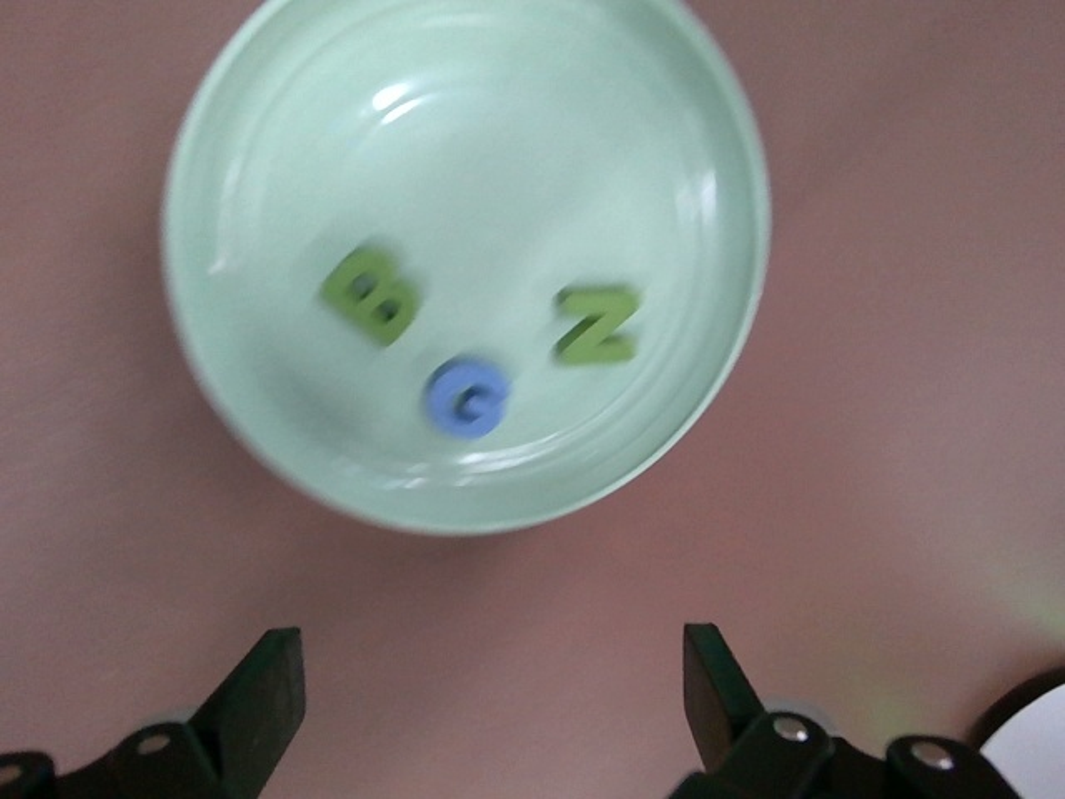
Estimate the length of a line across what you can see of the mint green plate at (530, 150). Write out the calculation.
True span ≈ 19.6 cm
Edges: (167, 267), (762, 267)
Apparent span = 762 - 167 = 595 px
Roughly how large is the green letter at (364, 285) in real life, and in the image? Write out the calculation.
True span ≈ 3.1 cm
Edges: (341, 262), (406, 326)
Apparent span = sqrt((406 - 341)^2 + (326 - 262)^2) = 91 px
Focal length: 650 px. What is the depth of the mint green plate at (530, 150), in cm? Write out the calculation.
Depth = focal length * true span / apparent span = 650 * 19.6 / 595 = 21.4 cm
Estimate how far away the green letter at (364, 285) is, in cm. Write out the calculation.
Depth = focal length * true span / apparent span = 650 * 3.1 / 91 = 22.1 cm
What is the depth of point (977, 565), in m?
0.382
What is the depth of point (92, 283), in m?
0.206
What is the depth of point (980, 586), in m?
0.391
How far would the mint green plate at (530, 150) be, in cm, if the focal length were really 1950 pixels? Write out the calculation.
Depth = focal length * true span / apparent span = 1950 * 19.6 / 595 = 64.2 cm
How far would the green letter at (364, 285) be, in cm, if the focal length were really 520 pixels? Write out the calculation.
Depth = focal length * true span / apparent span = 520 * 3.1 / 91 = 17.7 cm
